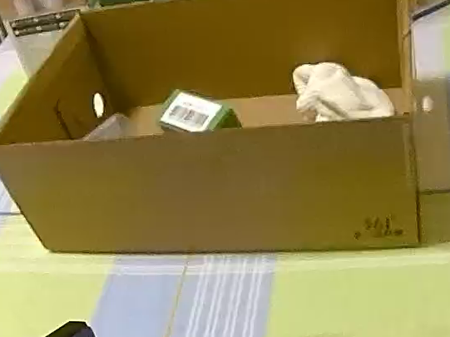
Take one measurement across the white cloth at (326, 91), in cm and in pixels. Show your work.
Actual span ≈ 8.1 cm
Edge pixels: (297, 93), (379, 88)
Apparent span = √((379 - 297)² + (93 - 88)²) = 82 px
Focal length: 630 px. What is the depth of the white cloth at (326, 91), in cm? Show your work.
Depth = focal length · actual span / apparent span = 630 · 8.1 / 82 = 62.2 cm
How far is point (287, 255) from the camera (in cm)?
49.8
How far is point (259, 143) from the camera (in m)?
0.419
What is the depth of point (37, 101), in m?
0.529
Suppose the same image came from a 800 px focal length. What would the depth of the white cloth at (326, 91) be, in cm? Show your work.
Depth = focal length · actual span / apparent span = 800 · 8.1 / 82 = 79.0 cm
